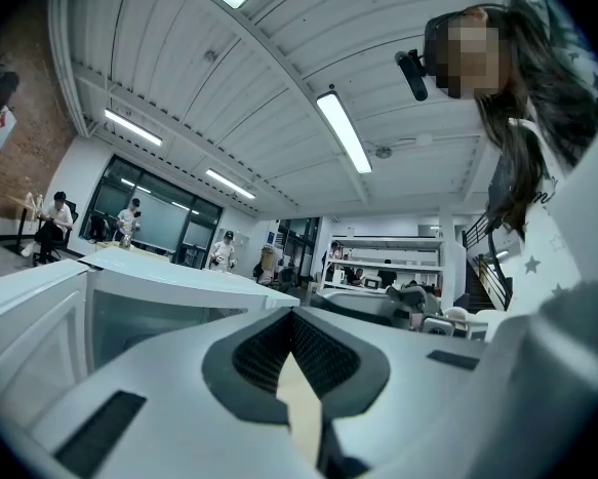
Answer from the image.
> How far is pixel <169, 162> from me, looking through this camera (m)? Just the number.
2.80
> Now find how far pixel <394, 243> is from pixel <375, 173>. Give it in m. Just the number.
1.30
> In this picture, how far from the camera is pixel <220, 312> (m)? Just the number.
0.38
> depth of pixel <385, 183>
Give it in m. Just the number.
2.58
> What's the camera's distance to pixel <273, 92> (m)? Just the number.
1.33
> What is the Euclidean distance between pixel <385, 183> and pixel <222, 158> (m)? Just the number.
3.08
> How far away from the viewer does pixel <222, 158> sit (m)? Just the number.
2.50
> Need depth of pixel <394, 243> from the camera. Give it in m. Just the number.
2.63
